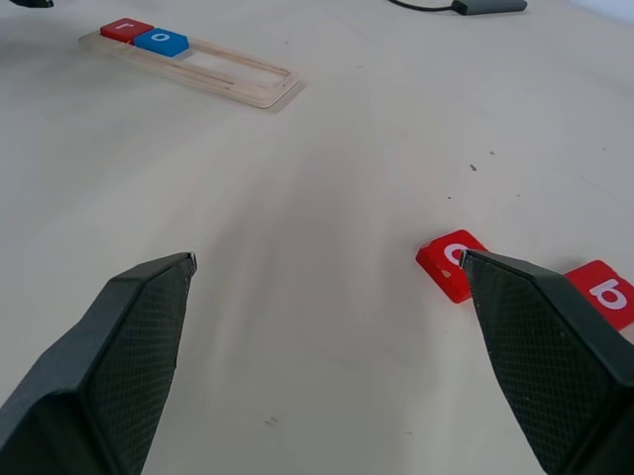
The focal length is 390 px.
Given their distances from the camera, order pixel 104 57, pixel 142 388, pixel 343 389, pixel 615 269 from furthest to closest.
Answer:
pixel 104 57
pixel 615 269
pixel 343 389
pixel 142 388

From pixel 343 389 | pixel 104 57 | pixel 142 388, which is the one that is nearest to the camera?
pixel 142 388

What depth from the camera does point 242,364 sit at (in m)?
0.149

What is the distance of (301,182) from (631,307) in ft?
0.570

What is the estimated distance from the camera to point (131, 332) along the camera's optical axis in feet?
0.217

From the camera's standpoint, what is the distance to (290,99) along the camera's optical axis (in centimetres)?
29.6

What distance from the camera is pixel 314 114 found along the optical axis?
0.286 m

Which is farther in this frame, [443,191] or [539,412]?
[443,191]

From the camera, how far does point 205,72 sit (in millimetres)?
293

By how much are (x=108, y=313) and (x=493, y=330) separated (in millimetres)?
78

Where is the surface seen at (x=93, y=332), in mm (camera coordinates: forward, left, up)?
(62, 35, -15)

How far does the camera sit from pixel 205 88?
0.939ft

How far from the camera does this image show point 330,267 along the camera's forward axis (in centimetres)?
18.8

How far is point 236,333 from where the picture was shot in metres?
0.157

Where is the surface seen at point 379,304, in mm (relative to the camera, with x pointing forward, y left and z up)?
(177, -31, -30)

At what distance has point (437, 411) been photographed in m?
0.147

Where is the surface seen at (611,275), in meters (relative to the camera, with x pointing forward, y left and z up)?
(0.188, -0.147, -0.019)

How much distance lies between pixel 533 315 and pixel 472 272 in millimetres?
28

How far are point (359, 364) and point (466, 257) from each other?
0.074 metres

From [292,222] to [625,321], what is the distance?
160mm

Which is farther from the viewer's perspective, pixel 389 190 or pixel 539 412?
pixel 389 190

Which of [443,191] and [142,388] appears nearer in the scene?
[142,388]

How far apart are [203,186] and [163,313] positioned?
143mm
